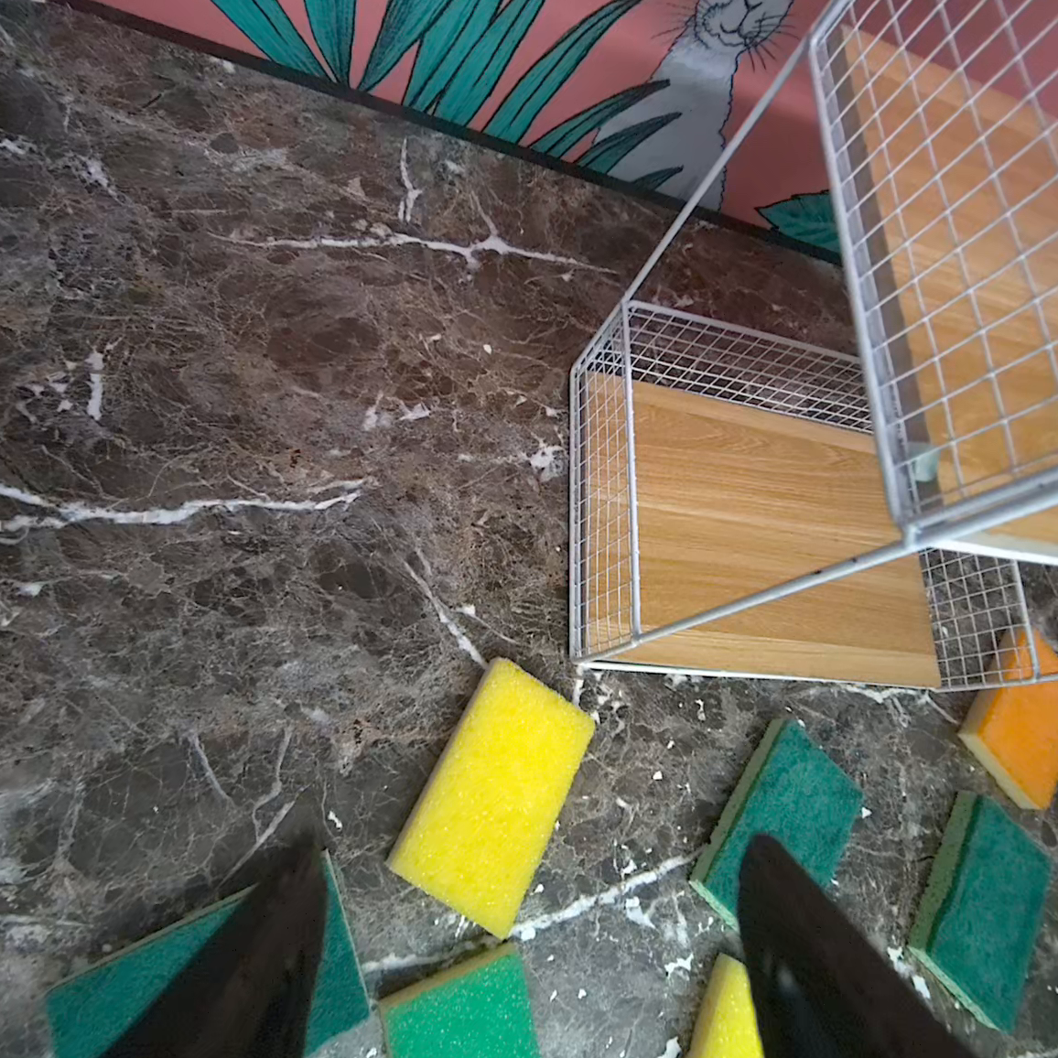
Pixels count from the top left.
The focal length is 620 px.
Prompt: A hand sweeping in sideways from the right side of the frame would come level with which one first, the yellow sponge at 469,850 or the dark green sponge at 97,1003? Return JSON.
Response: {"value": "the yellow sponge"}

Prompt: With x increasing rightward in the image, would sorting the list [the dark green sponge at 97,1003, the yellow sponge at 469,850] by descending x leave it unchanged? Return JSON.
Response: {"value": "no"}

